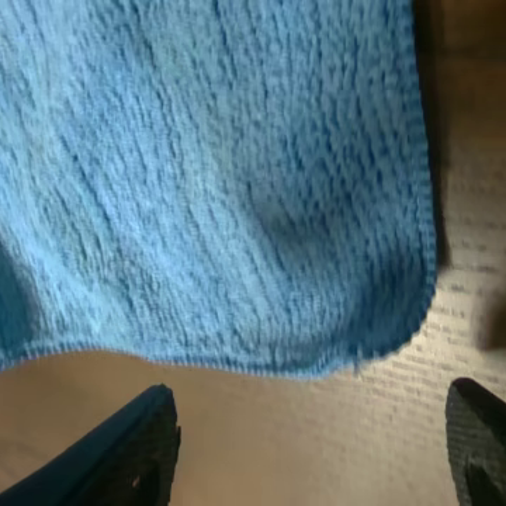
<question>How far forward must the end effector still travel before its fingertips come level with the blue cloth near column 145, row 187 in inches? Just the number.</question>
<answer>2</answer>
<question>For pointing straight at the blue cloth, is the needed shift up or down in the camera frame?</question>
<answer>up</answer>
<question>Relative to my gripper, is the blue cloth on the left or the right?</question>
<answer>left</answer>
